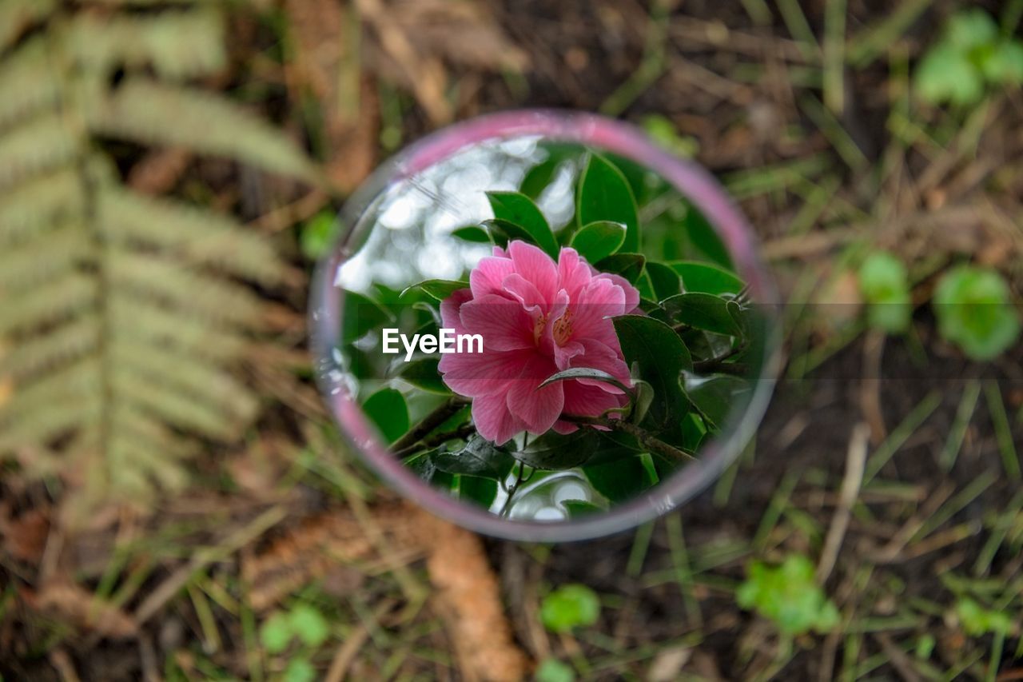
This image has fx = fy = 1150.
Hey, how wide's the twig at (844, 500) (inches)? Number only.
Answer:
0.2
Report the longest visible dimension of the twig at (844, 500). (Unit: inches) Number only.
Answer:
2.5
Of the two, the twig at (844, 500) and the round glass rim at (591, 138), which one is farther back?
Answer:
twig
